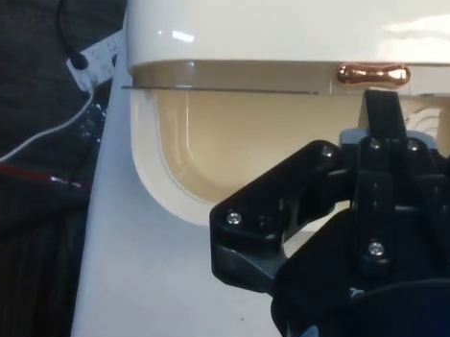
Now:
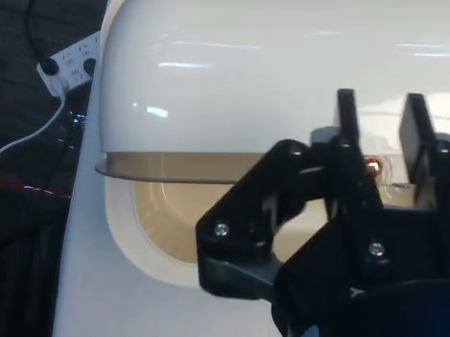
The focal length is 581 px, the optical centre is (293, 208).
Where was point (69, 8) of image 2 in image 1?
[99, 5]
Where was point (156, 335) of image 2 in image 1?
[179, 297]
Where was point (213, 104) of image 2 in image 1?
[240, 16]
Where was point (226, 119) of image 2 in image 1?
[253, 31]
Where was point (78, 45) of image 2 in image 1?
[106, 41]
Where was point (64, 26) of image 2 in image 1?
[94, 23]
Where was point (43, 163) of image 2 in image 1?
[70, 157]
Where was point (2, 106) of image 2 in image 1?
[32, 100]
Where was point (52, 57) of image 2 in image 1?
[81, 52]
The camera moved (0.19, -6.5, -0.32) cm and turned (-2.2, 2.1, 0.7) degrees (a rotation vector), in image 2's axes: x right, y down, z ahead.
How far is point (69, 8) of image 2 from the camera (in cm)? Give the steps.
In image 1: (99, 5)
Lens distortion: small
With the camera's turn undone = (99, 5) rotated by (2.2, -2.1, -0.7) degrees = (69, -21)
Shift in y = -21 − 8 = -29 px
Pixels from centre = -21 − 208 = -229 px
Depth = (focal length × move down − pixels from centre × move ahead) ÷ shift = (581 × (-6.5) − (-229) × (-0.32)) ÷ (-29) = (-3776.5 − 73.28) ÷ (-29) = -3849.78 ÷ (-29) = 132.8 cm
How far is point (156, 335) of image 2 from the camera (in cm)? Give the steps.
In image 1: (179, 297)
Lens distortion: small
With the camera's turn undone = (179, 297) rotated by (2.2, -2.1, -0.7) degrees = (158, 276)
Shift in y = 276 − 335 = -59 px
Pixels from centre = 276 − 208 = 68 px
Depth = (focal length × move down − pixels from centre × move ahead) ÷ shift = (581 × (-6.5) − 68 × (-0.32)) ÷ (-59) = (-3776.5 − (-21.76)) ÷ (-59) = -3754.74 ÷ (-59) = 63.6 cm
